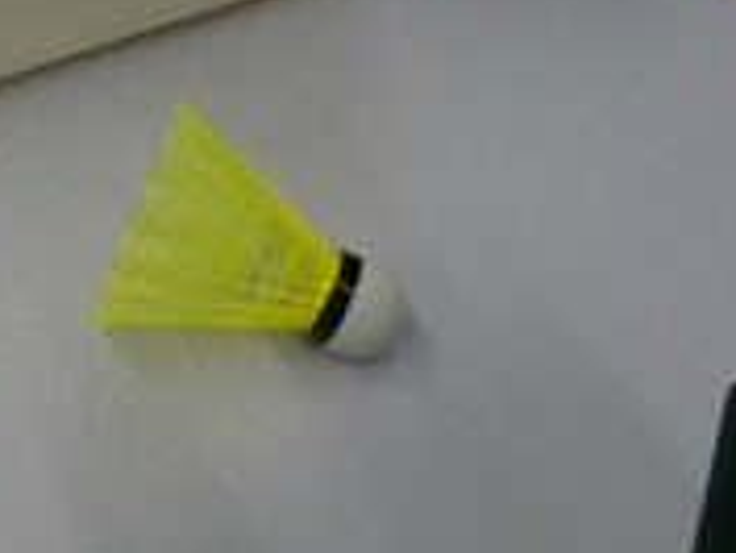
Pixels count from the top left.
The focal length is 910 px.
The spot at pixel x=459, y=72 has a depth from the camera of 332 millimetres.
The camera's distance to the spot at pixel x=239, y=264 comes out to 235 millimetres.
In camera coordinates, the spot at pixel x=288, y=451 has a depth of 239 millimetres.
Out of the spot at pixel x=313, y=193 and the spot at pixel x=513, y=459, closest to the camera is the spot at pixel x=513, y=459.
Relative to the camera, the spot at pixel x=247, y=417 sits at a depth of 242 millimetres.
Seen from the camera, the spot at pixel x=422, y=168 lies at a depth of 304 millimetres.
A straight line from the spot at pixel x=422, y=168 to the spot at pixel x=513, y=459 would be 102 millimetres long.
